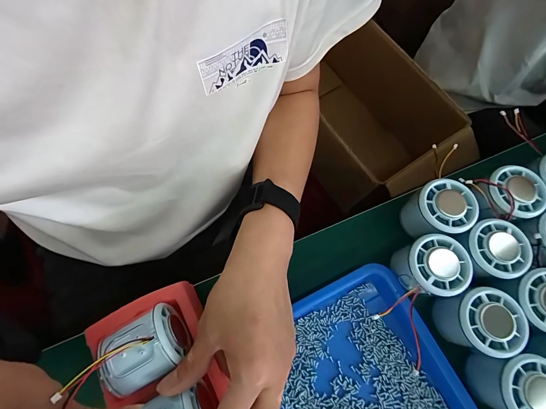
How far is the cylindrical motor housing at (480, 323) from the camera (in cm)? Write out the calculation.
Endpoints: (433, 303), (529, 337)
Actual span ≈ 9.7 cm
Span in pixels = sqrt((529 - 433)^2 + (337 - 303)^2) = 102 px
Focal length ≈ 280 px
Depth = focal length * actual span / span in pixels = 280 * 9.7 / 102 = 26.6 cm
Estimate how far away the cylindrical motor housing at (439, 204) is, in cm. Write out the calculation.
Endpoints: (399, 213), (479, 213)
Actual span ≈ 8.6 cm
Span in pixels = 479 - 399 = 80 px
Depth = focal length * actual span / span in pixels = 280 * 8.6 / 80 = 30.1 cm
